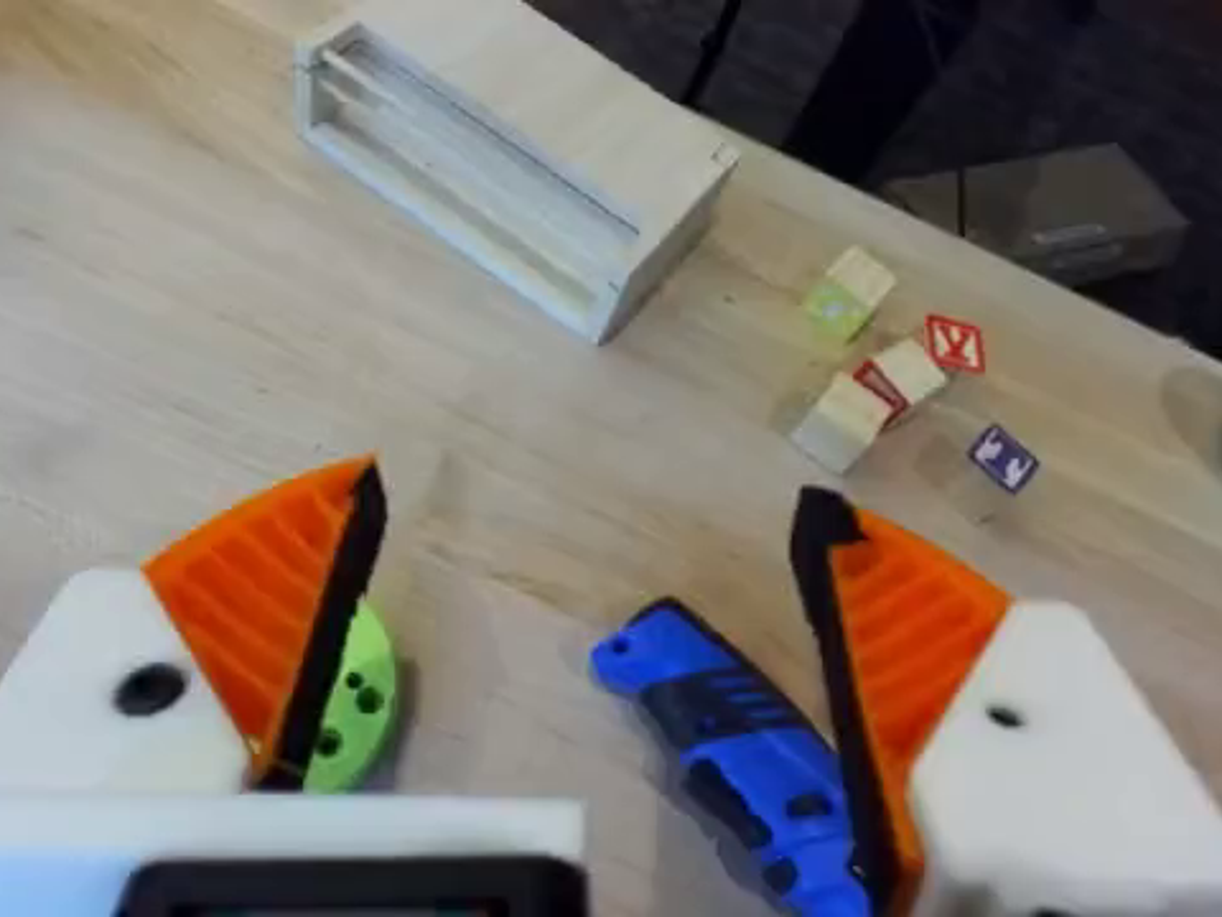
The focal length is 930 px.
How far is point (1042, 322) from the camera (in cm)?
52.7
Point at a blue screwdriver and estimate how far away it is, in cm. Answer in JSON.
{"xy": [737, 750], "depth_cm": 32.7}
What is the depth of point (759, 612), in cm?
39.5
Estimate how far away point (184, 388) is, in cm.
38.1
